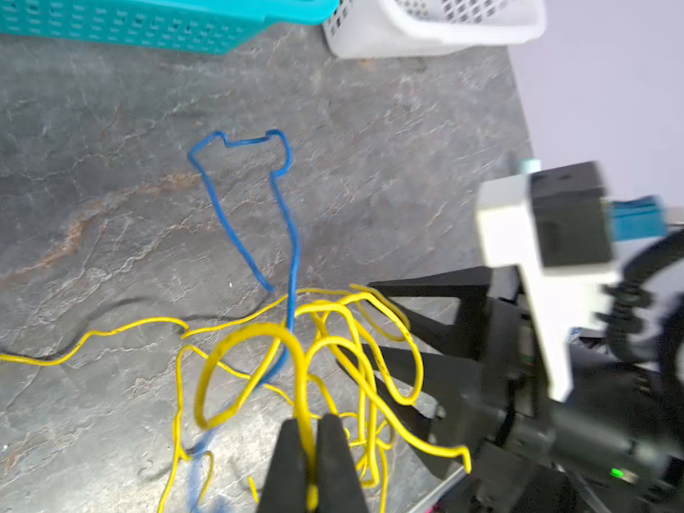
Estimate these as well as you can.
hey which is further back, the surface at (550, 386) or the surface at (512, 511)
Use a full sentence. Looking at the surface at (550, 386) and the surface at (512, 511), the one further back is the surface at (512, 511).
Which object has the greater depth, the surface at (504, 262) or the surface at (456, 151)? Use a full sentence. In terms of distance to the camera, between the surface at (504, 262) and the surface at (456, 151) the larger belongs to the surface at (456, 151).
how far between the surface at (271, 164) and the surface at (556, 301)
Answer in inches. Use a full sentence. A straight line from the surface at (271, 164) to the surface at (556, 301) would be 8.7 inches long.
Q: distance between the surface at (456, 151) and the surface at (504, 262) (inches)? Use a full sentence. The surface at (456, 151) and the surface at (504, 262) sit about 13.0 inches from each other.
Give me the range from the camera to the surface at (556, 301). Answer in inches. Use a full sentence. Seen from the camera, the surface at (556, 301) lies at a depth of 6.6 inches.
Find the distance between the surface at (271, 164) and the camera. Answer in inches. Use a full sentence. In camera coordinates, the surface at (271, 164) has a depth of 12.1 inches.
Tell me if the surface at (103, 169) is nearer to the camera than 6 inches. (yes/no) No
